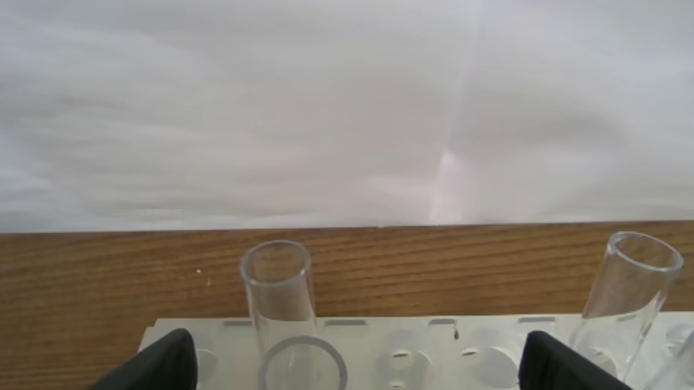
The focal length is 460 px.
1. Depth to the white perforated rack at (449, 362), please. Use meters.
0.132
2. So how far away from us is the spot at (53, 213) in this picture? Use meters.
0.301
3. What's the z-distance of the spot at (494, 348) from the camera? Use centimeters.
13.5
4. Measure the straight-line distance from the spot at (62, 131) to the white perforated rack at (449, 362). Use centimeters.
25.0
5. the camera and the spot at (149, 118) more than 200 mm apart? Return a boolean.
True
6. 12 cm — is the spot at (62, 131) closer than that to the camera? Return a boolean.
False
